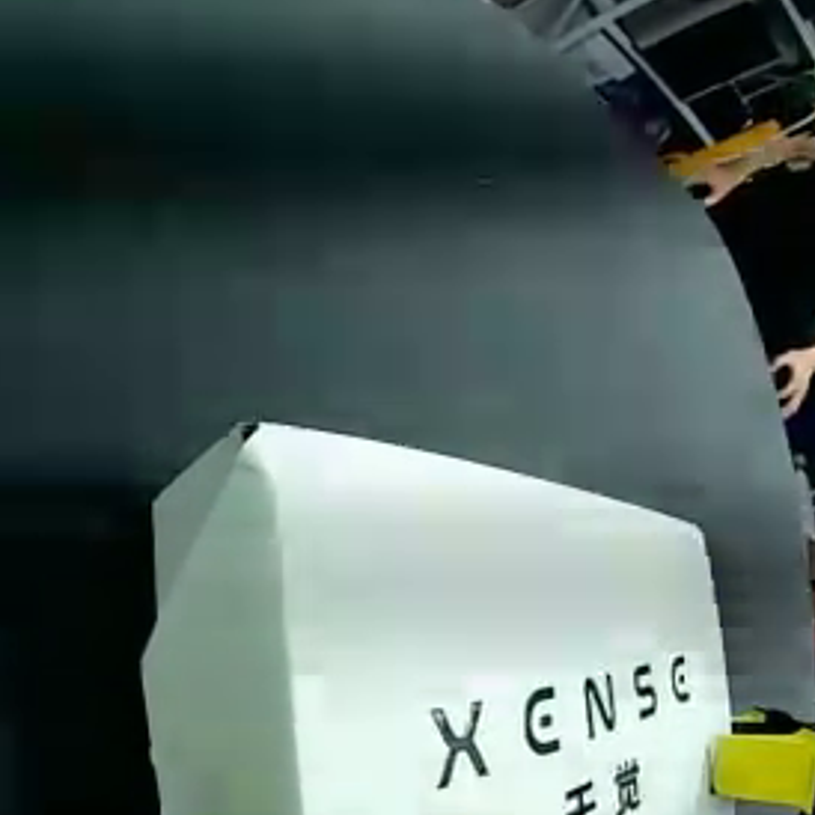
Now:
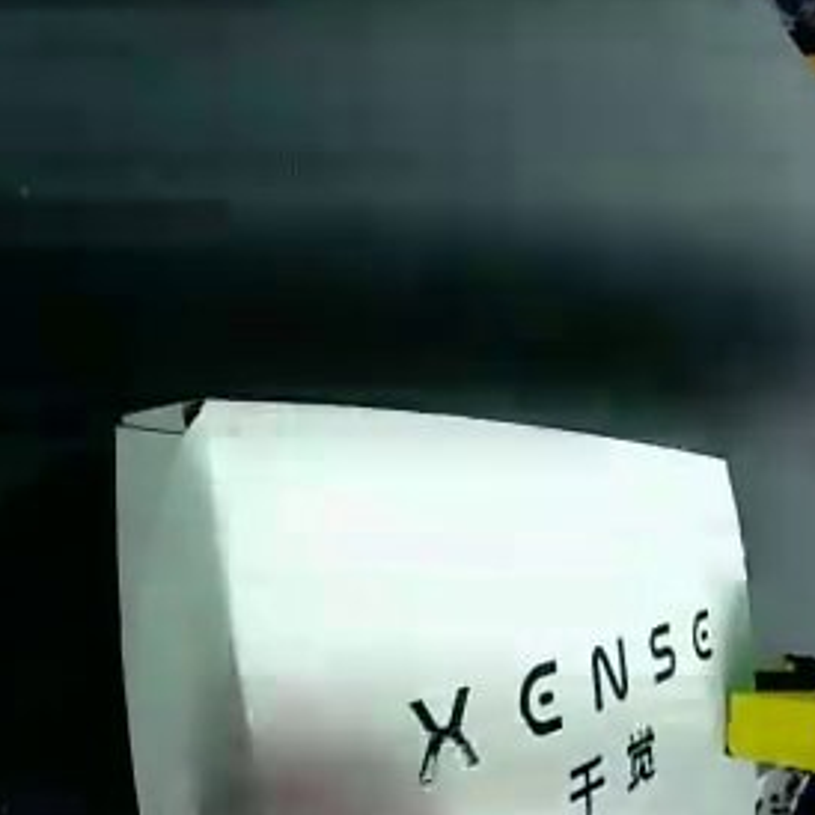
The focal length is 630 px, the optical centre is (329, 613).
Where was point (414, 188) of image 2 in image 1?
[377, 275]
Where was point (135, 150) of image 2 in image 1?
[138, 221]
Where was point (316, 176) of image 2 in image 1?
[295, 259]
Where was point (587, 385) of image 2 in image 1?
[551, 452]
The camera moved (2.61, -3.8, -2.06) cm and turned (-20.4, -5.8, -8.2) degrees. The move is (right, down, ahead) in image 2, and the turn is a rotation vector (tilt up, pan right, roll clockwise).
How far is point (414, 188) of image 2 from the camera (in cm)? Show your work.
Same point in image 1: (377, 275)
Lens distortion: too large to triangulate
Depth ~ 15.0 cm
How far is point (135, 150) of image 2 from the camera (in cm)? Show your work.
Same point in image 1: (138, 221)
Lens distortion: too large to triangulate
Depth ~ 11.3 cm
